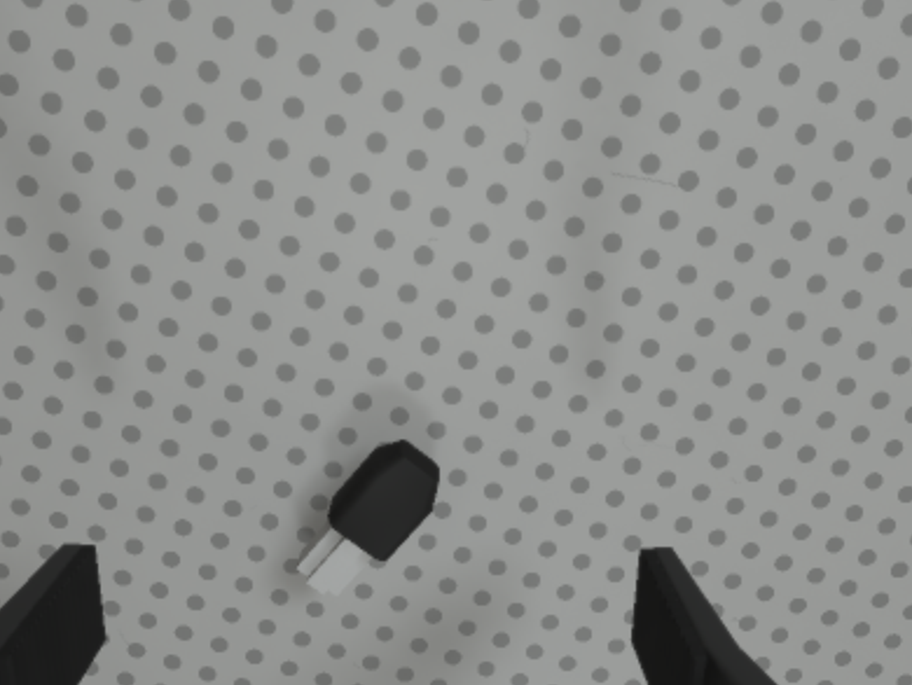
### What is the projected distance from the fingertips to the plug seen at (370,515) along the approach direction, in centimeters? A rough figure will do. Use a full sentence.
The fingertips would draw level with the plug seen at (370,515) after a forward move of 2 centimeters.

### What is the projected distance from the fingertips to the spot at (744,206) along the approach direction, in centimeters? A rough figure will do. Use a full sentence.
The fingertips would draw level with the spot at (744,206) after a forward move of 3 centimeters.

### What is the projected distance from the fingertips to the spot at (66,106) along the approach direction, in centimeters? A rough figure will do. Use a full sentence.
The fingertips would draw level with the spot at (66,106) after a forward move of 3 centimeters.

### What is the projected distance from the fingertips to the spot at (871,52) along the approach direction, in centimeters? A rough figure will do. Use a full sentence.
The fingertips would draw level with the spot at (871,52) after a forward move of 3 centimeters.

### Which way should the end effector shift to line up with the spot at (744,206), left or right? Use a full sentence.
Relative to the end effector, the spot at (744,206) falls on the right.

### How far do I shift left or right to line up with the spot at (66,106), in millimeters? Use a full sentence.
The lateral move that lines the hand up with the spot at (66,106) is 63 millimeters to the left.

